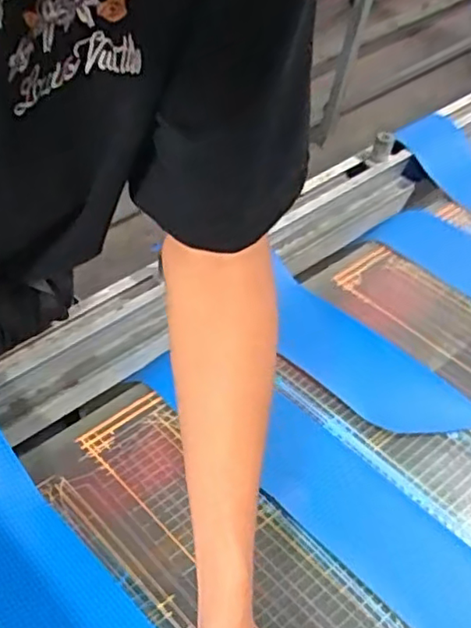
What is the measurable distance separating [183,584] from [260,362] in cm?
23.3

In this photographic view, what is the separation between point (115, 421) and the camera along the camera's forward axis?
60.1cm

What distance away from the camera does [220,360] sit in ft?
1.228

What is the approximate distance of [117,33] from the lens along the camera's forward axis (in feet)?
1.020

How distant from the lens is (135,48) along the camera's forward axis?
311 mm

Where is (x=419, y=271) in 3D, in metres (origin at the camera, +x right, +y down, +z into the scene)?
(0.221, -0.033, 0.828)

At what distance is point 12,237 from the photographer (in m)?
0.371

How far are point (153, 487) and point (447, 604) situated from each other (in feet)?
0.935

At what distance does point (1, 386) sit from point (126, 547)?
0.223 metres

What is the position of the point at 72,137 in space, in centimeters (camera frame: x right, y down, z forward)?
(-9.0, -8.8, 34.5)

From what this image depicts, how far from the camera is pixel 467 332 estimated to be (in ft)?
2.500

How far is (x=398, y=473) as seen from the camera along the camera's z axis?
1.968 ft

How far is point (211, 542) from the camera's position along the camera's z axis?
0.359 m

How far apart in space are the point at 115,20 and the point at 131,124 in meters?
0.043

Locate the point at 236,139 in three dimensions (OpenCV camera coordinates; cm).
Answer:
(-0.3, -7.6, 32.1)

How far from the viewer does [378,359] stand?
0.698 meters
